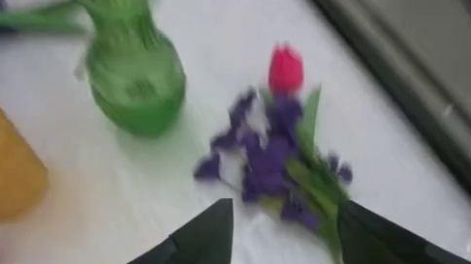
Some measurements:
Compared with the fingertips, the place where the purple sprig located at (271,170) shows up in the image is higher.
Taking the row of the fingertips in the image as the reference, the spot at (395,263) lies below it.
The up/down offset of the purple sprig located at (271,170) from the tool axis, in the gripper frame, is 0.048 m down.
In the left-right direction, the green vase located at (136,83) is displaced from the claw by 0.095 m to the left.
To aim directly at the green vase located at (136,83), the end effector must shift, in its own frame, up.
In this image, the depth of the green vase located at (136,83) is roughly 0.216 m.
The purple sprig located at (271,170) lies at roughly 0.265 m from the camera.
